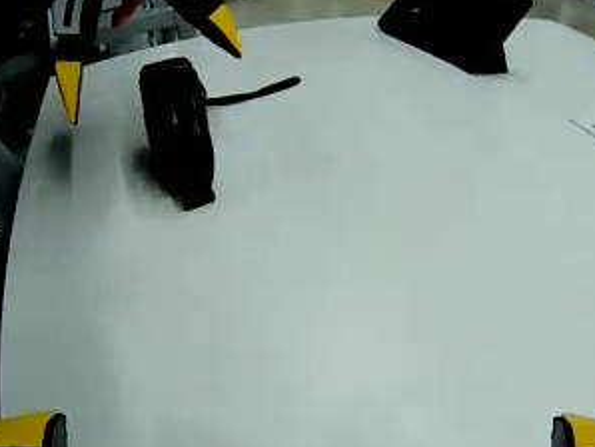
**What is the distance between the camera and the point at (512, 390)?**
Approximately 18.3 centimetres.

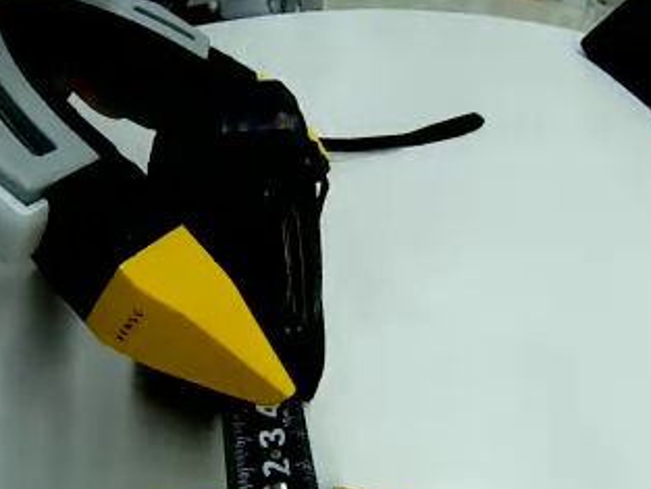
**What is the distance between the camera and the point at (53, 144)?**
Approximately 8.4 centimetres.

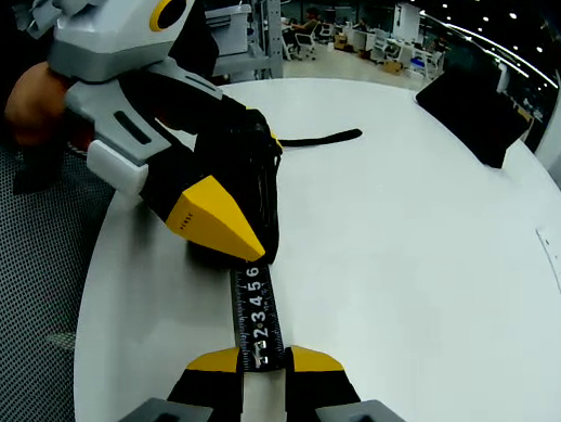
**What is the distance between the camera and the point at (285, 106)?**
Approximately 32.6 centimetres.

